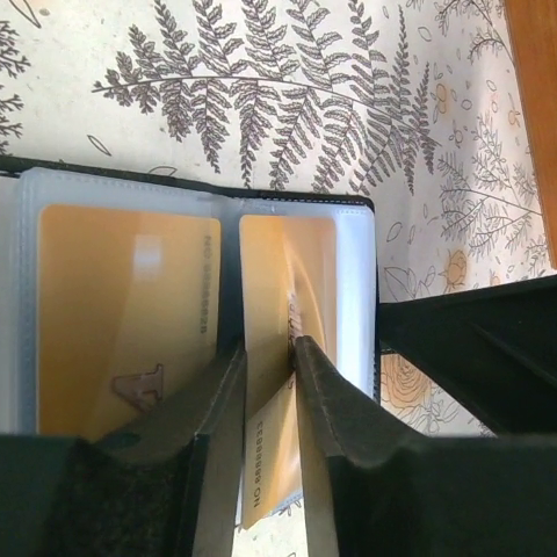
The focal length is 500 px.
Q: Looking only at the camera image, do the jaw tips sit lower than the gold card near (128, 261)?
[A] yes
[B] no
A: [A]
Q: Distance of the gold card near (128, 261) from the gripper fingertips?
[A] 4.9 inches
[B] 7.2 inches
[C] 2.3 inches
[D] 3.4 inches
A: [C]
